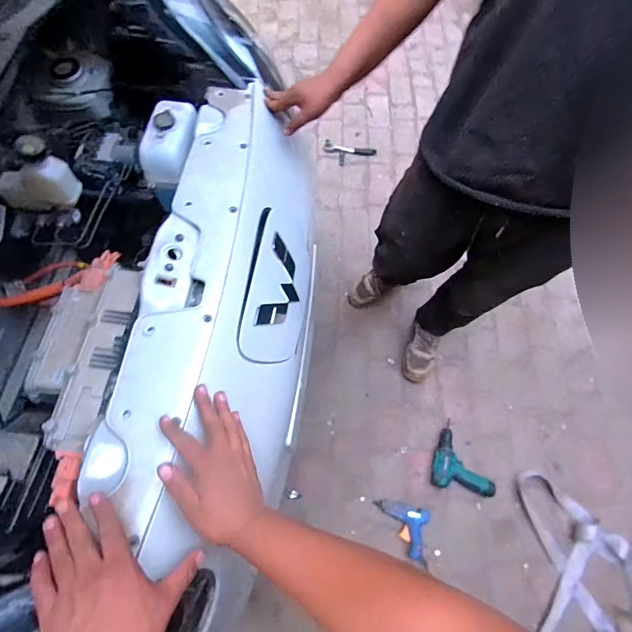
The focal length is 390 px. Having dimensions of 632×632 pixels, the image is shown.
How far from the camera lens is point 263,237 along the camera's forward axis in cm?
66.0

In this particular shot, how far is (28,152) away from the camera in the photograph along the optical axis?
24.25 inches

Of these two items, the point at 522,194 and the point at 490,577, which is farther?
the point at 490,577

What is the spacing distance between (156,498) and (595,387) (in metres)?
1.574

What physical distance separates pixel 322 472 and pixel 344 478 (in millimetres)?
71

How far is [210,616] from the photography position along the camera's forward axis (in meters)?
0.530

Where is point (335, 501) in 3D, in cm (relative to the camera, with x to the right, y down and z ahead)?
(6.1, 58.1, 122.3)

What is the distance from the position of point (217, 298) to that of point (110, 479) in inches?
10.83

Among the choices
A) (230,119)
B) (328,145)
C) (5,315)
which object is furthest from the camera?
(328,145)

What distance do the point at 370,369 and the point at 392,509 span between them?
1.490 feet

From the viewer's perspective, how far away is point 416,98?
1916 millimetres

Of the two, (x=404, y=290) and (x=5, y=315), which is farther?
(x=404, y=290)

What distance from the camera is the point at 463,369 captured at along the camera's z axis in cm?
142.6

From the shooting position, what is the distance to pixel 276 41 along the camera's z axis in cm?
204.3

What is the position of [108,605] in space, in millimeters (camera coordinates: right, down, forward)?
(-200, 278, 376)

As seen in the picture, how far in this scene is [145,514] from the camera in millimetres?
478

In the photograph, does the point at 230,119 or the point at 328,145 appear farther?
the point at 328,145

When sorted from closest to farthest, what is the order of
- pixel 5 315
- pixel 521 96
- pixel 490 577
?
pixel 521 96
pixel 5 315
pixel 490 577

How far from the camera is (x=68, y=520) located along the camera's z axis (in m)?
0.444

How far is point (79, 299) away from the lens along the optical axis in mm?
624

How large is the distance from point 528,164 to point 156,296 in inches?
23.63

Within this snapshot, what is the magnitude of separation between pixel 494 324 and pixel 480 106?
1.037 meters

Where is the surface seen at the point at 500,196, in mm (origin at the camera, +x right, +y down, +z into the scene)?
(310, -202, 660)
